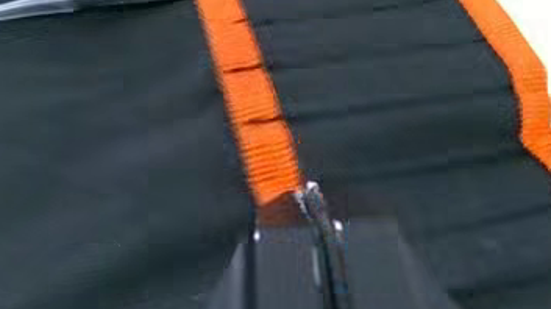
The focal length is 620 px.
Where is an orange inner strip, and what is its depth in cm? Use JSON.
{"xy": [264, 136], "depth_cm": 13.7}
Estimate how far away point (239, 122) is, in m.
0.139
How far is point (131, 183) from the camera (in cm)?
13.0
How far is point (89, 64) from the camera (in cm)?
15.2
